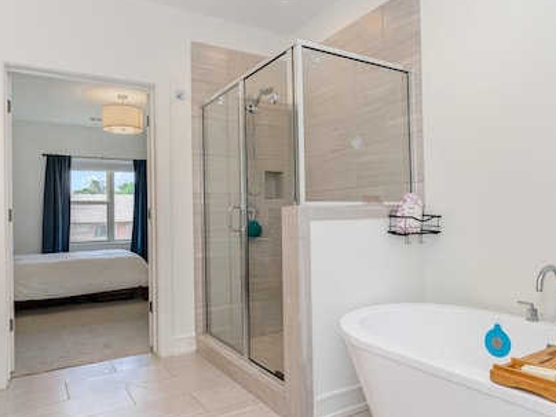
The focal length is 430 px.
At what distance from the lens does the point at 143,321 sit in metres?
4.44

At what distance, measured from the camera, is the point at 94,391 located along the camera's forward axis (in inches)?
107

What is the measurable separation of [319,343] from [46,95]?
4911mm

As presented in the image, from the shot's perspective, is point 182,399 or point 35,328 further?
point 35,328

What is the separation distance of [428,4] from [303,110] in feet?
3.47

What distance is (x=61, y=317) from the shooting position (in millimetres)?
4693

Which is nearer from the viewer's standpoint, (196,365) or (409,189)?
(409,189)

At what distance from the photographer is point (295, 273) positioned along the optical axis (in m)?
2.17

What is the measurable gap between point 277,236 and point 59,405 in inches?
62.0

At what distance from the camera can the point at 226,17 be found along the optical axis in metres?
3.58

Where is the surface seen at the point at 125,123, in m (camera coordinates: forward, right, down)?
(4.68, -1.63, -0.93)

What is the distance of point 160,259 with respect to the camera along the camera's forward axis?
3362mm

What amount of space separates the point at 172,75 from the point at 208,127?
0.49 meters

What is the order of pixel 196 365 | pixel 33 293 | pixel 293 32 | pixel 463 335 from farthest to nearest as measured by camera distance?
pixel 33 293 → pixel 293 32 → pixel 196 365 → pixel 463 335

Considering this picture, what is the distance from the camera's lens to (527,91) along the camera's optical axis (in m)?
2.03

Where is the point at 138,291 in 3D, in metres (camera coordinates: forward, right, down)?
(5.71, -1.81, 1.07)

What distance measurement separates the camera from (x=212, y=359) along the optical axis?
317 cm

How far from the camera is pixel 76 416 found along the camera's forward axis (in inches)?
94.4

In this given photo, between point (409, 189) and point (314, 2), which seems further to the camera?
point (314, 2)

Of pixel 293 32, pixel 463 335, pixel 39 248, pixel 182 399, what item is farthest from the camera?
pixel 39 248

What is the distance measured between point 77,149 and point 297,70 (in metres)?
5.98

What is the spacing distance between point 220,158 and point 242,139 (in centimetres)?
35

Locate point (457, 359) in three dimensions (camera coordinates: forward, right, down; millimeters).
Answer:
(2160, 928, 778)
